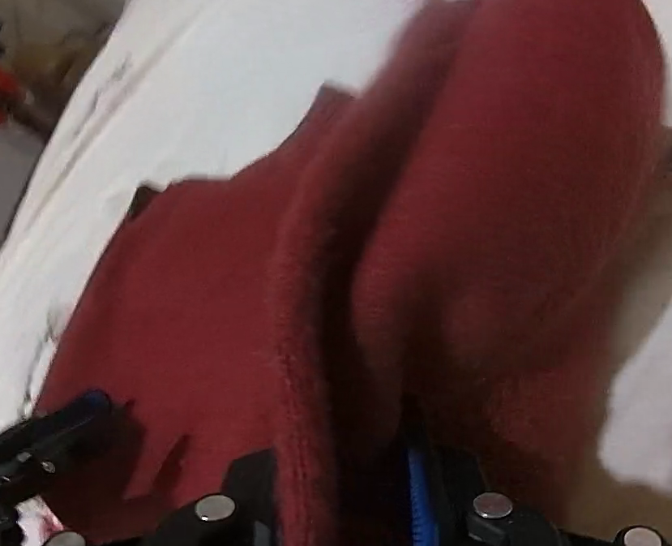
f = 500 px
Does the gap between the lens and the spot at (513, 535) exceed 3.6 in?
No.
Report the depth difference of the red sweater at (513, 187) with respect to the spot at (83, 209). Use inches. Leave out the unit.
-16.3
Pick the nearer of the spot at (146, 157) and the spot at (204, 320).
spot at (204, 320)
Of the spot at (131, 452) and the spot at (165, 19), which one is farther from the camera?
spot at (165, 19)
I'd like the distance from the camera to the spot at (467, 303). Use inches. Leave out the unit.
4.7
